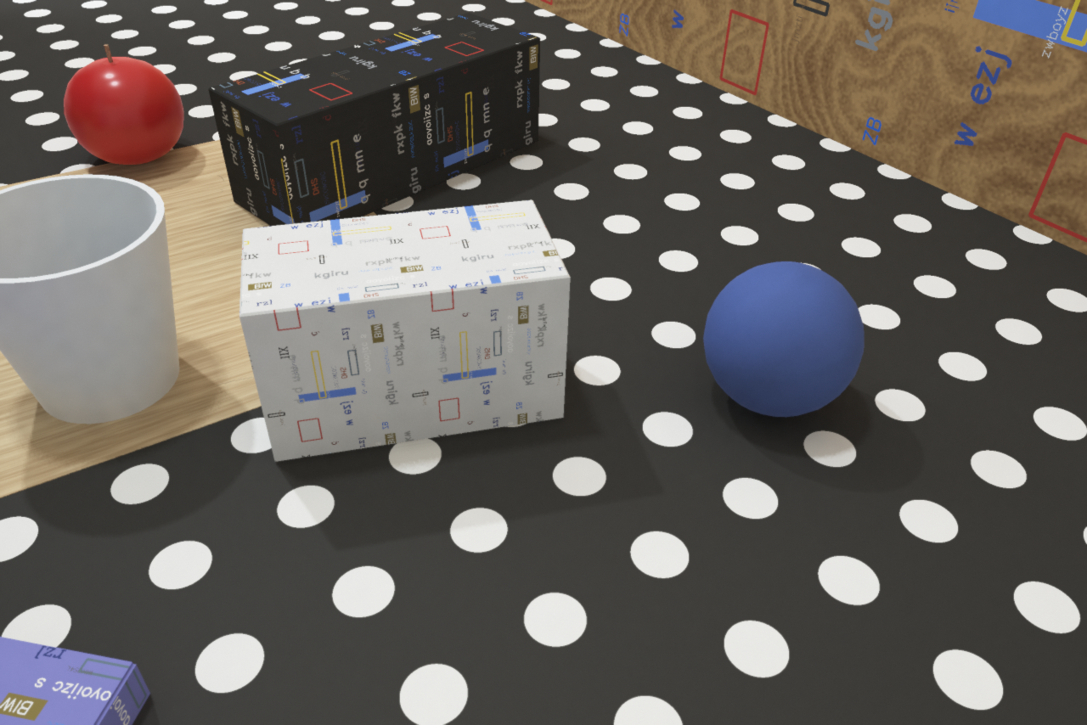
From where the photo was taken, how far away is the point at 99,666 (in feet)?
0.872

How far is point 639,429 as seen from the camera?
1.242 ft

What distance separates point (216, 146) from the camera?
583 mm

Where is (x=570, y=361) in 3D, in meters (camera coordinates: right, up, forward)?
(0.013, 0.001, 0.414)

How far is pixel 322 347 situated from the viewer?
0.328 meters

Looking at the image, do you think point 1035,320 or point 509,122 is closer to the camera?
point 1035,320

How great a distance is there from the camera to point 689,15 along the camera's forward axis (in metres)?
0.680

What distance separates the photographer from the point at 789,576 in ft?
1.047

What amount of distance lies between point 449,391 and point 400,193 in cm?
21.2

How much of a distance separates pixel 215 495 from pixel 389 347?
0.092 meters

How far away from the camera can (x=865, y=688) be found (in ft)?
0.934

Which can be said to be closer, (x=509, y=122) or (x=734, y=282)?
(x=734, y=282)

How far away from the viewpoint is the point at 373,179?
0.507 m

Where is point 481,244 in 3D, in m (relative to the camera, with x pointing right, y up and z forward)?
(-0.025, 0.047, 0.351)

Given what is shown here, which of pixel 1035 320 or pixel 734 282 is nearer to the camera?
pixel 734 282

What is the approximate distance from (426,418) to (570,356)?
0.086 metres

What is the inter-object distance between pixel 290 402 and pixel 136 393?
8.2 cm
